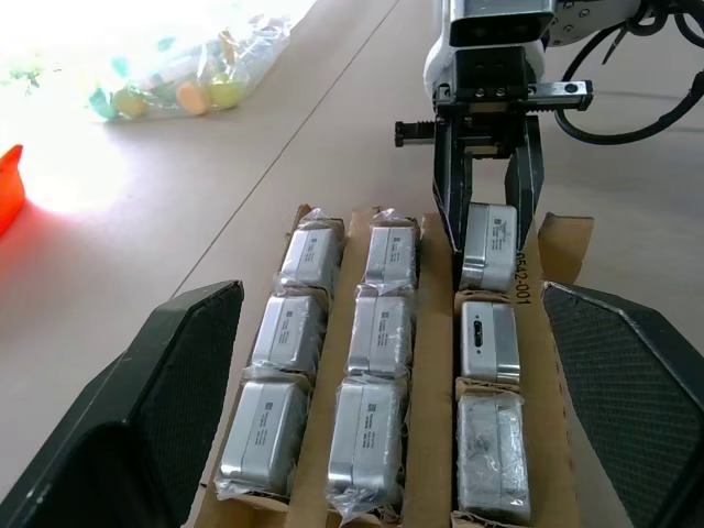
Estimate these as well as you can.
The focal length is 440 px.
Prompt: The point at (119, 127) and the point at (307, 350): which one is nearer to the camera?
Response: The point at (307, 350).

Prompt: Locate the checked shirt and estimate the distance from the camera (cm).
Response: No checked shirt in this image.

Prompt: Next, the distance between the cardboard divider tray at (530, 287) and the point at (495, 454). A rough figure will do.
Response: 9 centimetres.

